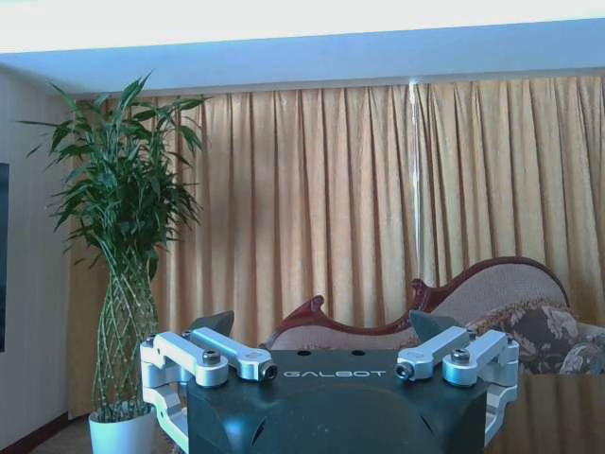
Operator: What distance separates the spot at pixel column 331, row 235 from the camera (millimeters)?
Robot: Around 2659mm.
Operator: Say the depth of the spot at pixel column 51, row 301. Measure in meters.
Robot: Roughly 2.508m from the viewpoint.
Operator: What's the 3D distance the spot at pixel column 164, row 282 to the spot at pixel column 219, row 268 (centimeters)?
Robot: Around 40.9cm.
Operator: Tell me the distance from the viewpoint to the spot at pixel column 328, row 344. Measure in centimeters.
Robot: Its depth is about 195.3cm.
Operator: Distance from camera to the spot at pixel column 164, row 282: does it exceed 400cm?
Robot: No.
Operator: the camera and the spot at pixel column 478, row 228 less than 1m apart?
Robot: No.
